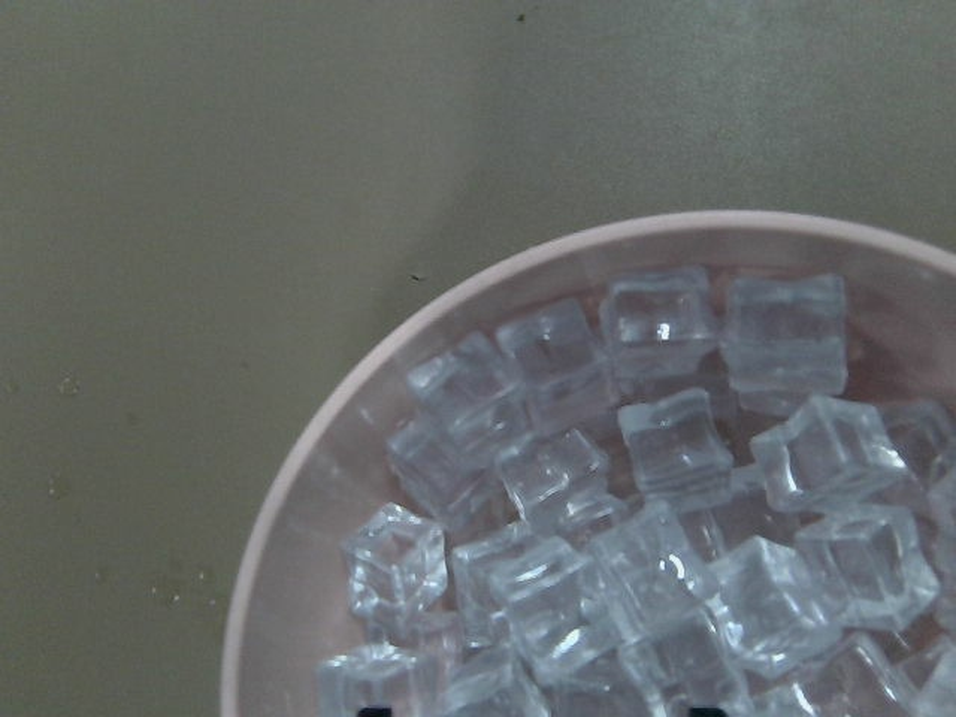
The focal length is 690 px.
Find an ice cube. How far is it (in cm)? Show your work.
Location: (681, 463)
Edges: (664, 398), (694, 506)
Size in pixels = √((694 - 664)² + (506 - 398)²) = 112 px
True size ≈ 2.7 cm
Distance = focal length × true size / size in pixels = 690 × 2.7 / 112 = 16.6 cm
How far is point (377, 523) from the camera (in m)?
0.183
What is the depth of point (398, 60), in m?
0.245
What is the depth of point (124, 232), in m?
0.257
